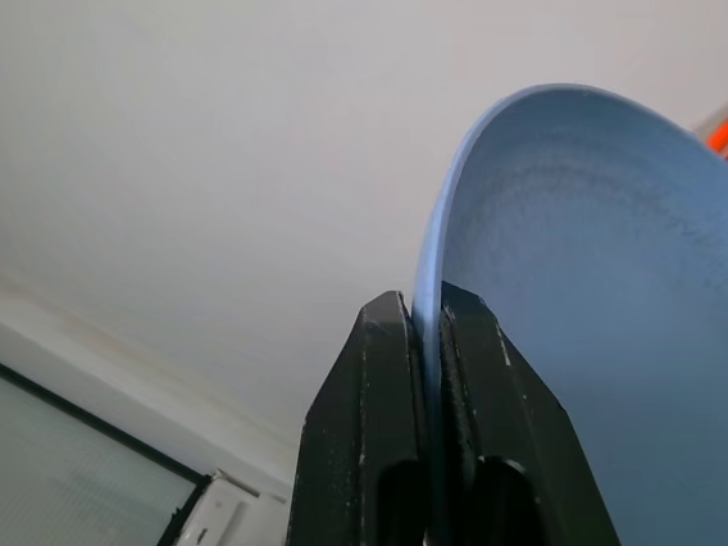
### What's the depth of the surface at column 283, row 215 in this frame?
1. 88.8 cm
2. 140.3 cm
1. 88.8 cm

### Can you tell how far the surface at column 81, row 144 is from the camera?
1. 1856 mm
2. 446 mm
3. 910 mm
3. 910 mm

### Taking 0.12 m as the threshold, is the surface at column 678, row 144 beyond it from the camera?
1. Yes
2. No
1. Yes

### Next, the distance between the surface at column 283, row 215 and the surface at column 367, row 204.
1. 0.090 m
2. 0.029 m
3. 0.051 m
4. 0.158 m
4. 0.158 m

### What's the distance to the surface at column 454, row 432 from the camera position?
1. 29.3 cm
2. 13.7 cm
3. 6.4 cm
3. 6.4 cm

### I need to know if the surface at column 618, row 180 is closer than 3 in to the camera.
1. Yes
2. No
2. No

